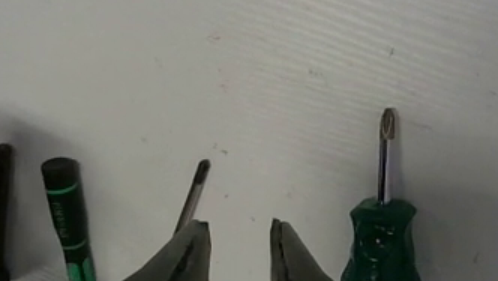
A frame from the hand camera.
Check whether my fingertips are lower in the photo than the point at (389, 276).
no
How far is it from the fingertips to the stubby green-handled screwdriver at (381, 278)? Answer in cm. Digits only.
10.4
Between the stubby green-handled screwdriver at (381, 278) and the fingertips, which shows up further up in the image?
the fingertips
